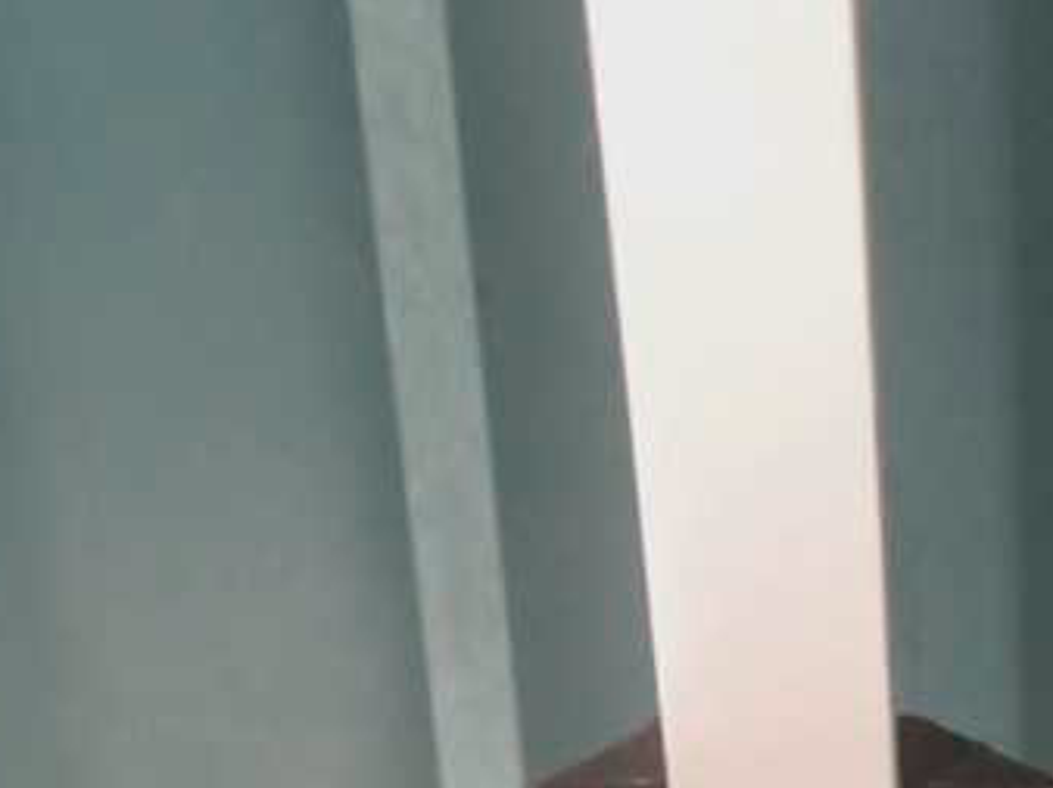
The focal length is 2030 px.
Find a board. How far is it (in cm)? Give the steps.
Pixel: (727, 362)
Endpoints: (652, 629), (885, 616)
Span in the image = sqrt((885 - 652)^2 + (629 - 616)^2) = 233 px
Physical span ≈ 1.4 cm
Distance = focal length * physical span / span in the image = 2030 * 1.4 / 233 = 12.2 cm
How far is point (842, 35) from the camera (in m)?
0.110
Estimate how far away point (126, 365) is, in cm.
26.5
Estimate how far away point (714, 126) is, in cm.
11.2
